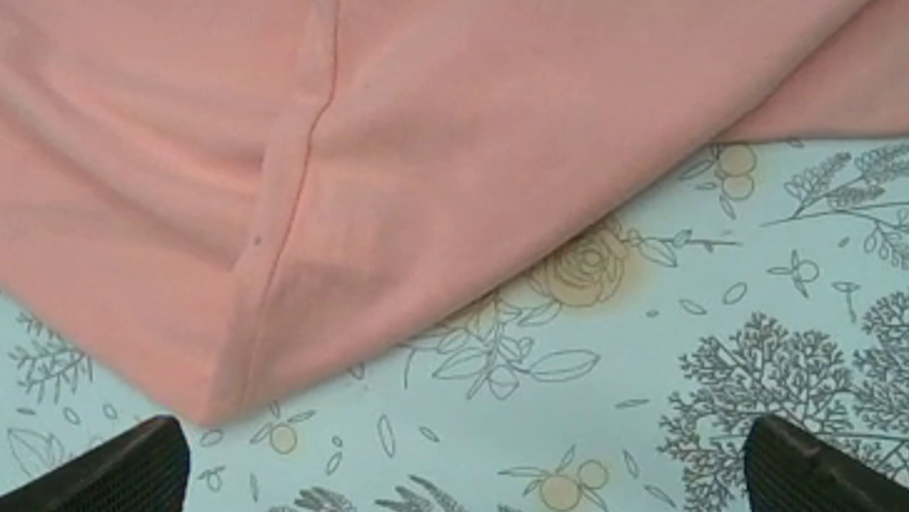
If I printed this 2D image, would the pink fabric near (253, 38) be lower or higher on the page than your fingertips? higher
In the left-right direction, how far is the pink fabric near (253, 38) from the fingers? 7.1 cm left
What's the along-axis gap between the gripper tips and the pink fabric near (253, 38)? approximately 19.1 cm
